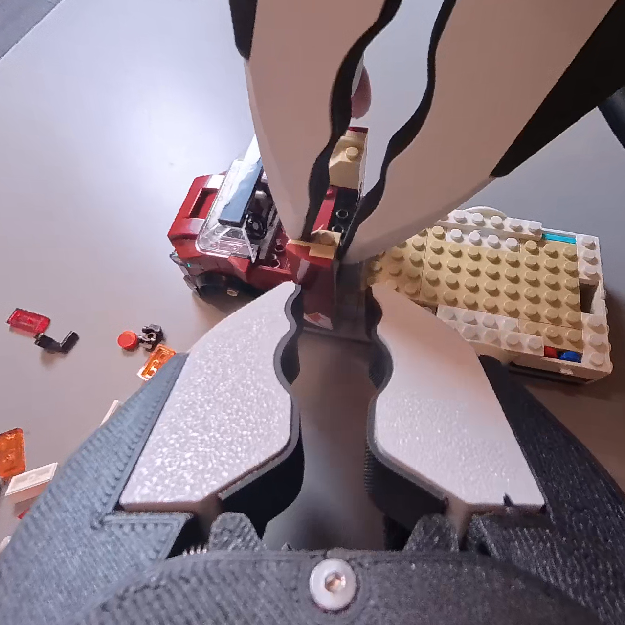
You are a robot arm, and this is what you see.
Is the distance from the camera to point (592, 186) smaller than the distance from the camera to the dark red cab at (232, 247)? No
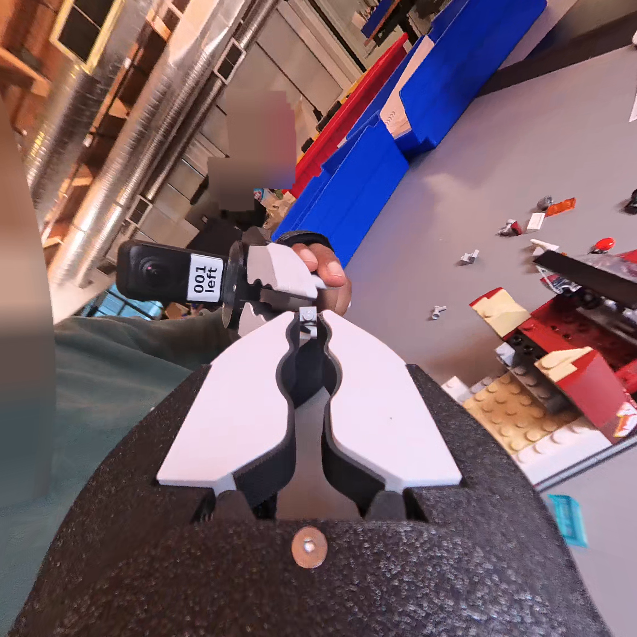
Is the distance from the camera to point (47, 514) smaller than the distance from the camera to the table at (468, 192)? Yes
